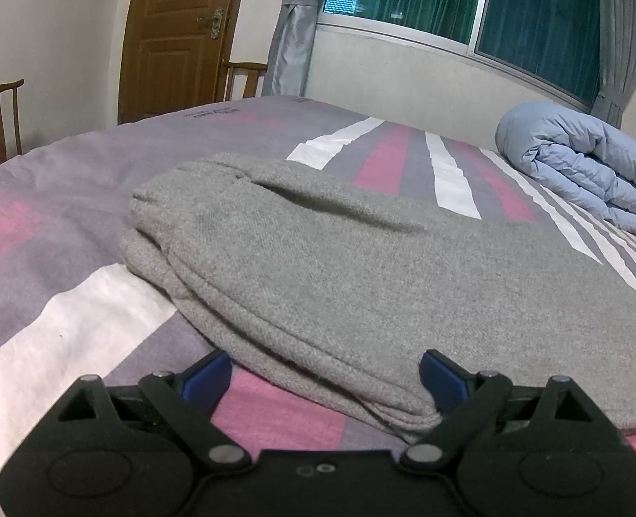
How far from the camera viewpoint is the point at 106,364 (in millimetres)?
116

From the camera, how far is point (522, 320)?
0.174m

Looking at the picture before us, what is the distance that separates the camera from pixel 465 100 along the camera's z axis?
4.738ft

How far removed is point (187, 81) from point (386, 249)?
1897 millimetres

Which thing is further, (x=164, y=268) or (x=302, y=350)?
(x=164, y=268)

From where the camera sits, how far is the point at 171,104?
66.58 inches

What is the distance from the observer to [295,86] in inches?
58.61

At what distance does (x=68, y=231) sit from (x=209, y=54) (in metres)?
1.778

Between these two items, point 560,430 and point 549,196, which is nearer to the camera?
point 560,430

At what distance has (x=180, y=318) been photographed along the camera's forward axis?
151 millimetres

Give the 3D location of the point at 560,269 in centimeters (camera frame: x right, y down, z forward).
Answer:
(20.6, 0.6, 23.3)

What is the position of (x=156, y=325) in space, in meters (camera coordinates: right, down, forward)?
(-0.076, 0.030, 0.143)

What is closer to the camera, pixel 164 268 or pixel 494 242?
pixel 164 268

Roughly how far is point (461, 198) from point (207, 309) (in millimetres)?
367

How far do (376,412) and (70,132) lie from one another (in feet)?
7.314

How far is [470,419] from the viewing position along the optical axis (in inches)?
2.69

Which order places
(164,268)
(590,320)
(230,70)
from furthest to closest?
(230,70) → (590,320) → (164,268)

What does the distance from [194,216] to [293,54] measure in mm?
1566

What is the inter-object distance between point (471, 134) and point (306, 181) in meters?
1.613

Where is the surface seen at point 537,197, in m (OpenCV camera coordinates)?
(0.435, -0.130, 0.562)

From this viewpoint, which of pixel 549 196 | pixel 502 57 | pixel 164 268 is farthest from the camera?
pixel 502 57

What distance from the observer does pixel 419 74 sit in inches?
56.54

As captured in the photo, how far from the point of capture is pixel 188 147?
0.397m
